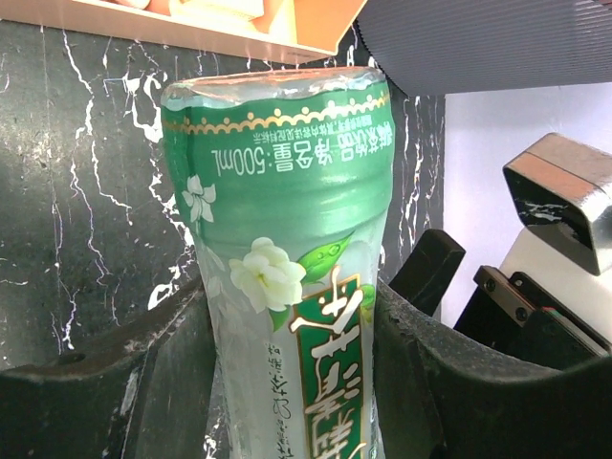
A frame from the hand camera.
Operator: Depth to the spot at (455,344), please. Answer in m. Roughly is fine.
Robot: 0.08 m
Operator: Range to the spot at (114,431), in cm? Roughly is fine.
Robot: 6 cm
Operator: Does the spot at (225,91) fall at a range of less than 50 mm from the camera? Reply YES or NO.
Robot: NO
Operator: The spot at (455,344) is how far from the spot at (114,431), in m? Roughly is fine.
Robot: 0.06 m
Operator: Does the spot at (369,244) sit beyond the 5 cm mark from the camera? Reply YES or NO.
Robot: YES
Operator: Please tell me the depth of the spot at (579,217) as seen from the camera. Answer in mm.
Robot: 148 mm
